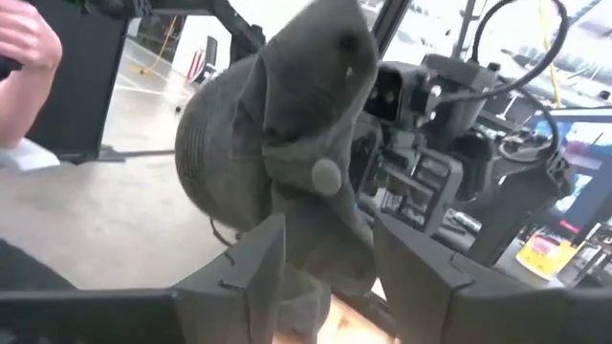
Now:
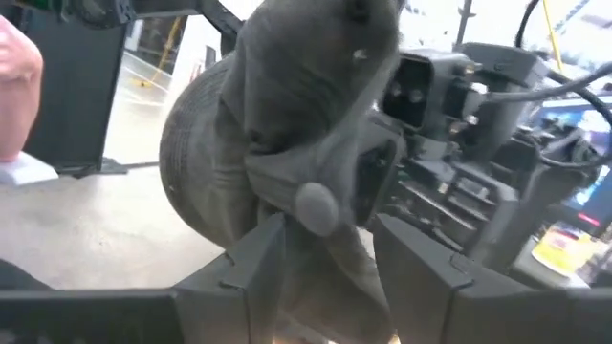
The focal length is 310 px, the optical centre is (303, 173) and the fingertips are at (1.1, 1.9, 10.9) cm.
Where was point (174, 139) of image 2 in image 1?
[190, 136]
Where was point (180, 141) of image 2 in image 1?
[196, 138]
